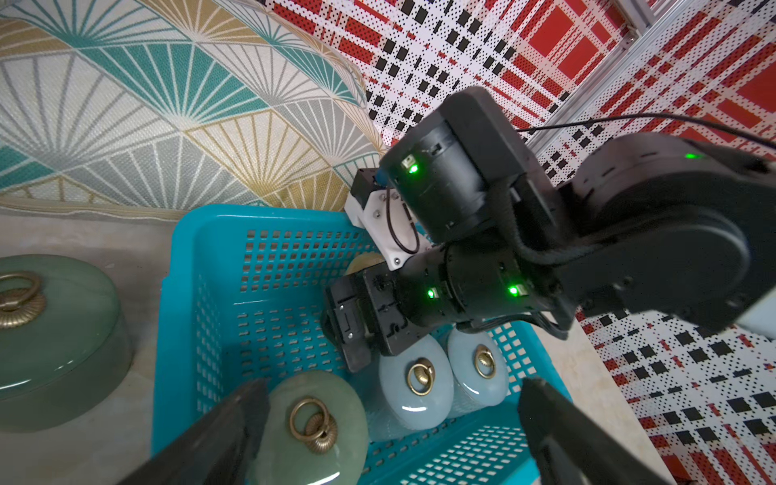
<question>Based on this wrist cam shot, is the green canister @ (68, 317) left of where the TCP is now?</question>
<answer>Yes.</answer>
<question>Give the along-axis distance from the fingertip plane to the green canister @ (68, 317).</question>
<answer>Roughly 57 mm.</answer>
